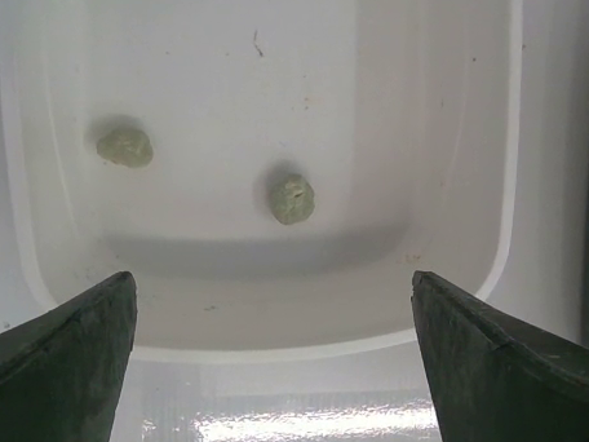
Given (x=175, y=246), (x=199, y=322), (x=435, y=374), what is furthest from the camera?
(x=175, y=246)

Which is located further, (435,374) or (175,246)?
(175,246)

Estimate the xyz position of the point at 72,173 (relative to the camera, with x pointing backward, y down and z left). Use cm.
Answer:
(-31.1, -3.0, 13.9)

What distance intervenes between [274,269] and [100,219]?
0.121 meters

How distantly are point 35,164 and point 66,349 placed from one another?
0.623 feet

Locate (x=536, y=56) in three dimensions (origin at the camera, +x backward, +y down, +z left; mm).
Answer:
(-384, -125, -184)

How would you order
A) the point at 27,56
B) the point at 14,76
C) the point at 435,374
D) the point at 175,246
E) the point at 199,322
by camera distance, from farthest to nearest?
the point at 175,246
the point at 199,322
the point at 27,56
the point at 14,76
the point at 435,374

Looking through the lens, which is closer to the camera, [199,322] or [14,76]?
[14,76]

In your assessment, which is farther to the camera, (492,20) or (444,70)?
(444,70)

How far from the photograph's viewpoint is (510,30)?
292mm

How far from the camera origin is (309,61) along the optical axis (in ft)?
1.132

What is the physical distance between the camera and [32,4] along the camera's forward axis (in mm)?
281

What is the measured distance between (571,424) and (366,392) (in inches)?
12.69

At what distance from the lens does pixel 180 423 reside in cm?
34.6

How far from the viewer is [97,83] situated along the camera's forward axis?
31.6 cm

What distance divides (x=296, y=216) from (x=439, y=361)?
21.9 cm

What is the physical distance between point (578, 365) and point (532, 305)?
1.165 feet

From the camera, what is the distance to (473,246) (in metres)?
0.319

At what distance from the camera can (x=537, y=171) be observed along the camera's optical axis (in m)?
0.392

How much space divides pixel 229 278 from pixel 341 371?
0.110 metres

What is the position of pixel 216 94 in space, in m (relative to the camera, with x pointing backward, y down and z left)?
(-0.333, -0.084, 0.052)

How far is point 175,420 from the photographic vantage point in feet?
1.132

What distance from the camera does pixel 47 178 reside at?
27.5 cm
